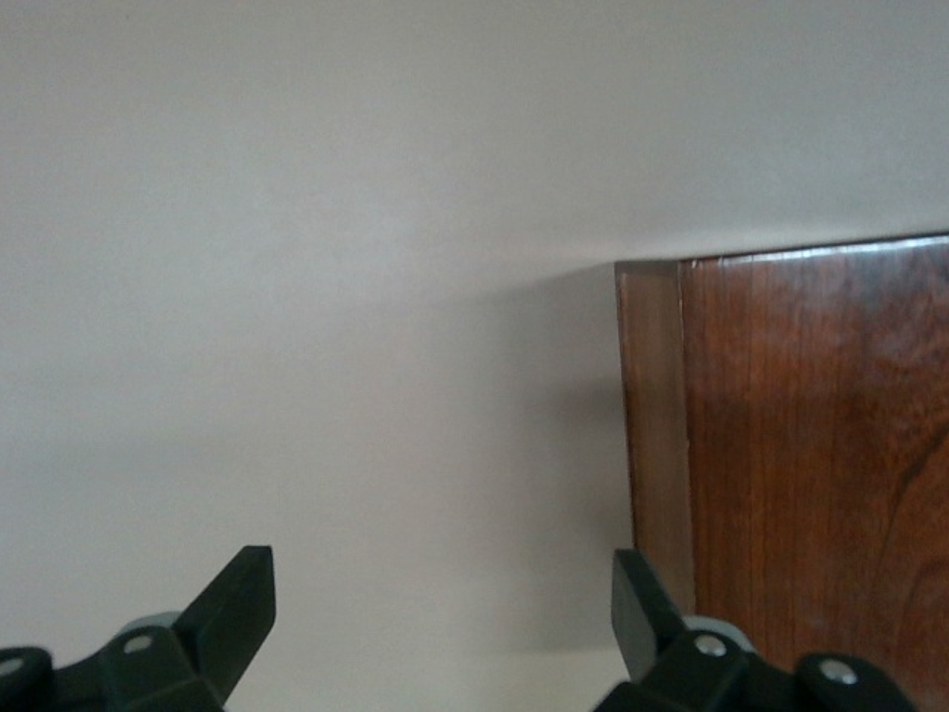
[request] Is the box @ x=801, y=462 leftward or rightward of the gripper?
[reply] I'd say right.
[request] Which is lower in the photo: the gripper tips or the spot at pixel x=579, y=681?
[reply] The spot at pixel x=579, y=681 is lower in the photo.
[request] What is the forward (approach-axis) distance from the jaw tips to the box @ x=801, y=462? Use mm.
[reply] Around 188 millimetres forward.
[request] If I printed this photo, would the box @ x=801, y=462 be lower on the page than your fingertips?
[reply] No.
